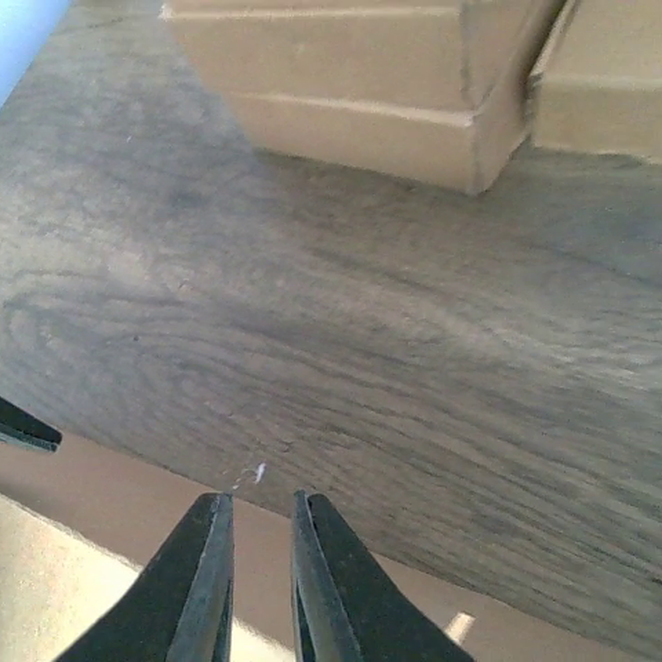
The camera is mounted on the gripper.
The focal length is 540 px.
How far does the cardboard at (x=615, y=76) sit from the gripper fingertips (inches)?
Looks like 11.5 inches.
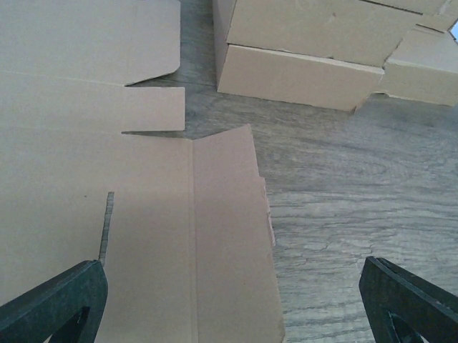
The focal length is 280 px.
How far does the doubled cardboard at (x=189, y=271) sit from the gripper fingertips (inches)?
Looks like 4.7 inches.
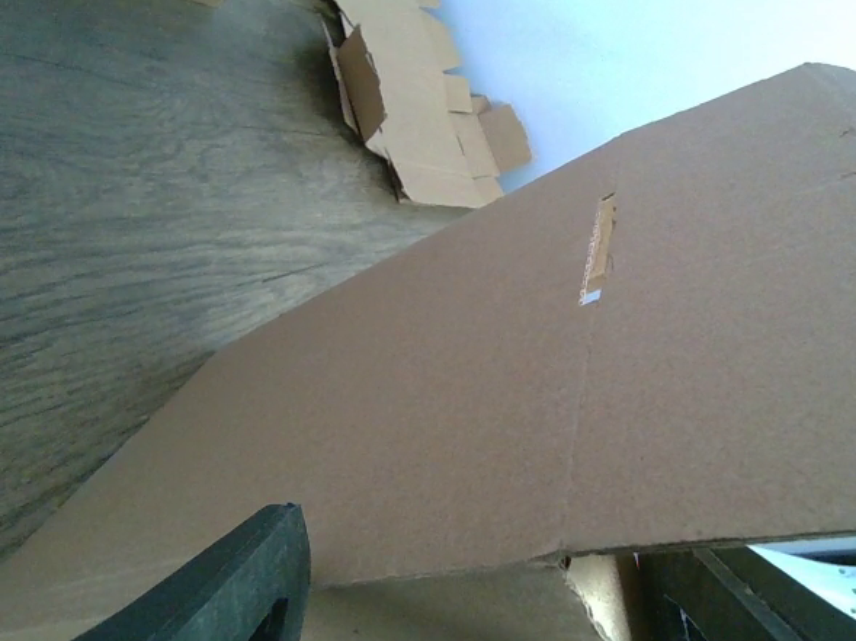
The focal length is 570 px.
How far does the box at (x=666, y=348) sit from the gripper fingertips (inches)?
Looks like 1.7 inches.
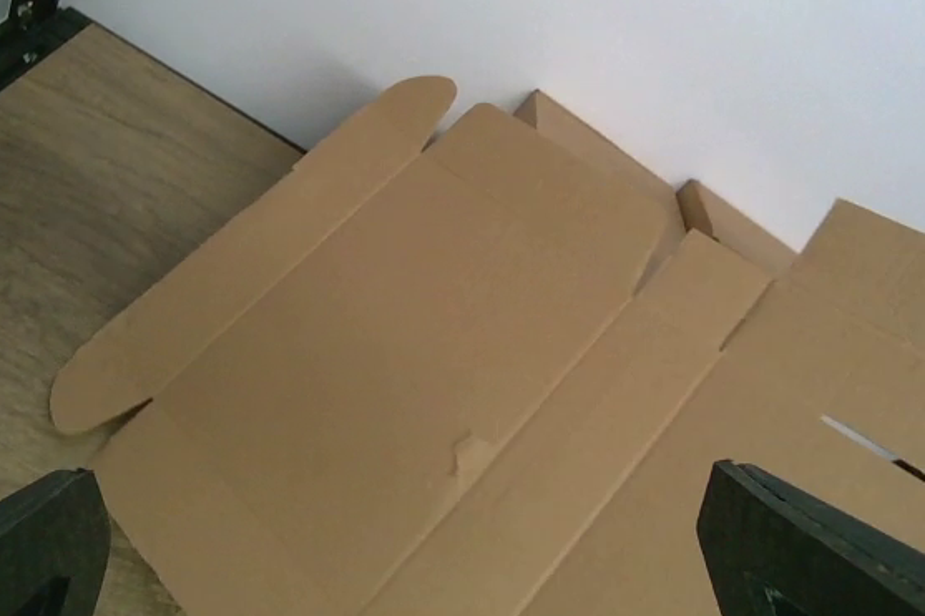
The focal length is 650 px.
How far does the box at (x=502, y=474) sit from the gripper fingertips (inches)?
Looks like 11.1 inches.
